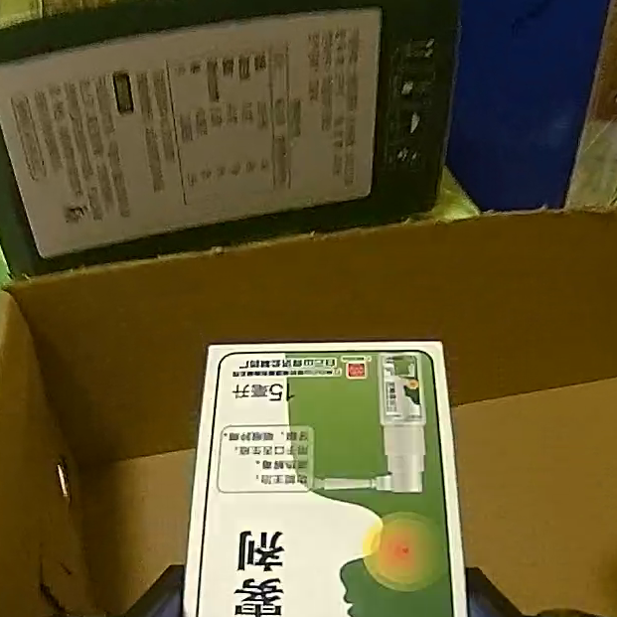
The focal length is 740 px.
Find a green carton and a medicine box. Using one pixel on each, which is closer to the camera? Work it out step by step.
Green carton: pixel (199, 110), depth: about 27.5 cm
Medicine box: pixel (328, 557), depth: about 14.1 cm
Depths: 14.1 < 27.5
Answer: medicine box
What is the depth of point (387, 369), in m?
0.166
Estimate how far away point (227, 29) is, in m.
0.251
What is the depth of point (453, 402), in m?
0.397
